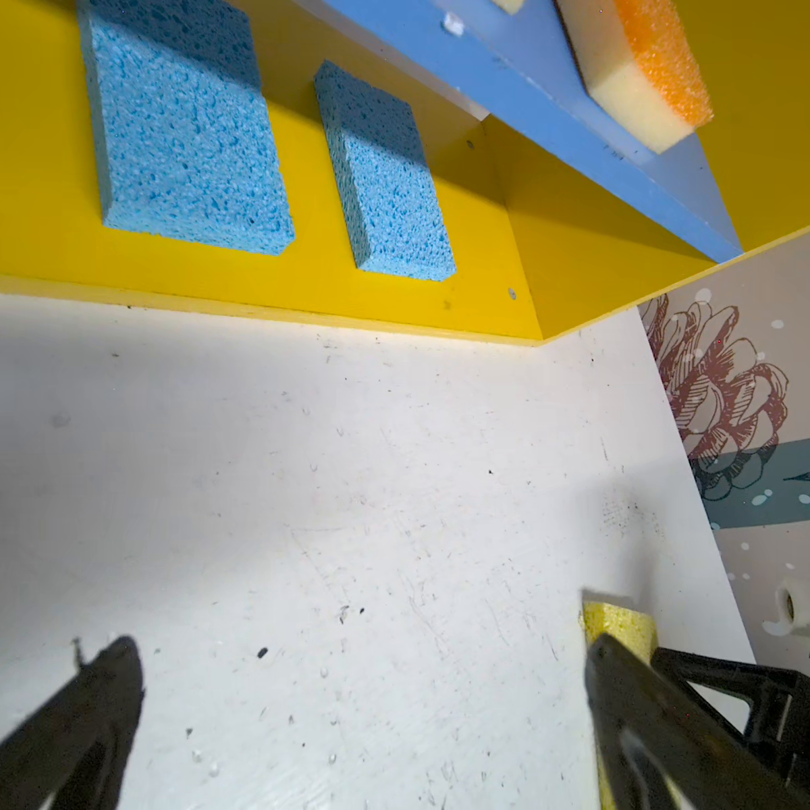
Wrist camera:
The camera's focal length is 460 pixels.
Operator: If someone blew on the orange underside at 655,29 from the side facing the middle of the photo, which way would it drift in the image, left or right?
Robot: right
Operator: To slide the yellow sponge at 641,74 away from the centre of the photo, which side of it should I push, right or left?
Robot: left
